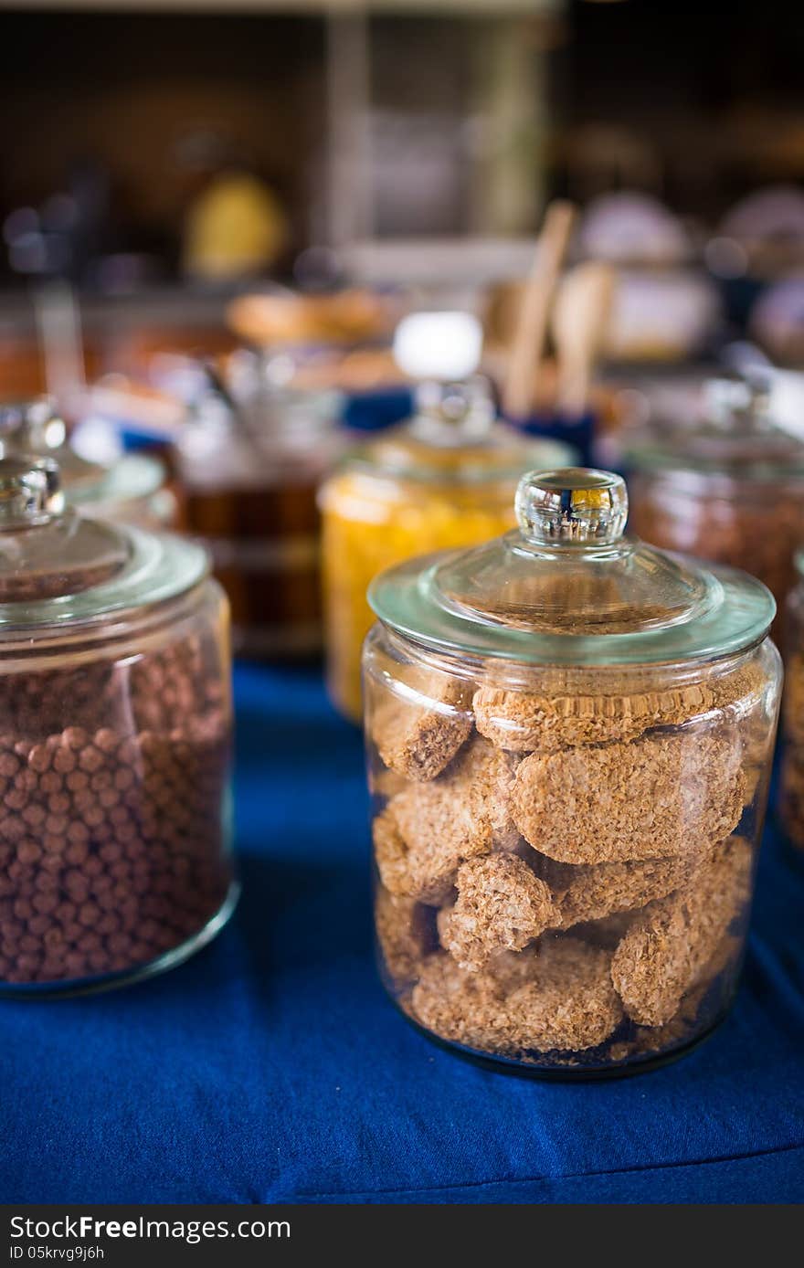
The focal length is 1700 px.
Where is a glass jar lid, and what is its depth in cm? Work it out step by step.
Position in the image: (575, 586)
Endpoints: (376, 578), (772, 597)
Span in the image = sqrt((772 - 376)**2 + (597 - 578)**2) = 396 px
Physical span ~ 15.2 cm
Distance from the camera = focal length * physical span / span in the image = 1700 * 15.2 / 396 = 65.3 cm
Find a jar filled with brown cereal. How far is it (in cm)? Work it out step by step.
Position in the image: (567, 787)
Endpoints: (557, 1072), (577, 473)
Span in the image = sqrt((577 - 557)**2 + (1072 - 473)**2) = 599 px
Physical span ~ 23.0 cm
Distance from the camera = focal length * physical span / span in the image = 1700 * 23.0 / 599 = 65.3 cm
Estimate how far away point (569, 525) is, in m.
0.654
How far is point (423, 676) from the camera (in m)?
0.663
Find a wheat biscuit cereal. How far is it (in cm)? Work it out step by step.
Position in the image: (600, 709)
Endpoints: (476, 722), (760, 692)
Span in the image = sqrt((760 - 476)**2 + (722 - 692)**2) = 286 px
Physical span ~ 10.5 cm
Distance from the camera = focal length * physical span / span in the image = 1700 * 10.5 / 286 = 62.4 cm
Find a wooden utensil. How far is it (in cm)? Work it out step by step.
Position in the image: (535, 311)
Endpoints: (513, 415), (561, 202)
Span in the image = sqrt((561 - 513)**2 + (415 - 202)**2) = 218 px
Physical span ~ 15.1 cm
Distance from the camera = focal length * physical span / span in the image = 1700 * 15.1 / 218 = 117.8 cm
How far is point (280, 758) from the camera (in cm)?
94.9
